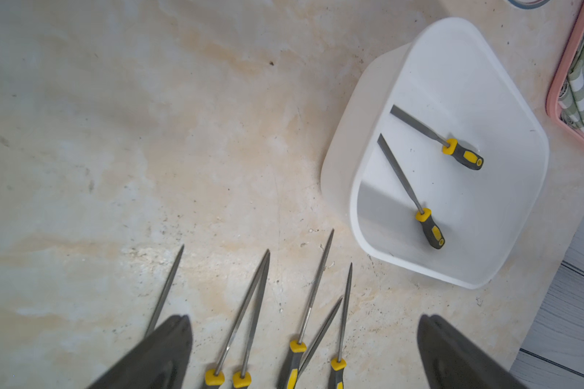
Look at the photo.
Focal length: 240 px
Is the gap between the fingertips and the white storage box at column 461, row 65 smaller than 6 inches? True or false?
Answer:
False.
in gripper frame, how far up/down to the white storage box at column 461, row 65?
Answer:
Up by 3.0 inches.
